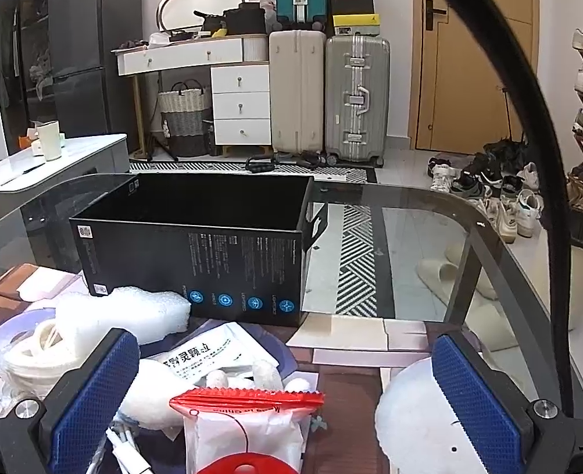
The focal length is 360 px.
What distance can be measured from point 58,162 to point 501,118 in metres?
2.523

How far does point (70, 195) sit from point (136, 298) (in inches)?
18.27

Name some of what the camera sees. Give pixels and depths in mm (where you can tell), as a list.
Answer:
- open black box [206, 249]: 225 mm
- printed flat packet [211, 355]: 213 mm
- glass table [419, 239]

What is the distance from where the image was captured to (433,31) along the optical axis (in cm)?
189.6

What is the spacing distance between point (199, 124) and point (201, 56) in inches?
17.20

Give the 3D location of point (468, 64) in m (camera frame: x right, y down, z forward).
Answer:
(1.169, -1.126, 1.941)

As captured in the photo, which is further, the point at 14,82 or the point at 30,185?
the point at 14,82

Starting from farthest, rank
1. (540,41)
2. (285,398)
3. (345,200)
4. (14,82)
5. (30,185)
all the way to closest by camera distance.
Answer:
(14,82) > (540,41) > (30,185) > (345,200) > (285,398)

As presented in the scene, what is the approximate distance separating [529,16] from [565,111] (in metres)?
0.730

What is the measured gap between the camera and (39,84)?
202.5 cm

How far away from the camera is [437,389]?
190 mm

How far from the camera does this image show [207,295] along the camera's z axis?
241 mm

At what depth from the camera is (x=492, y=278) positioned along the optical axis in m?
0.330

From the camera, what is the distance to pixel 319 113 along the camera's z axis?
185.1cm

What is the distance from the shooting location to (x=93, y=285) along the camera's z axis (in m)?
0.254

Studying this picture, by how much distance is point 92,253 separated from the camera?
23.9 centimetres

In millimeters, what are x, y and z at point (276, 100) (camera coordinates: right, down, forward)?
(-81, -745, 1861)

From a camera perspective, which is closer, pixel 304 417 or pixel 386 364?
pixel 304 417
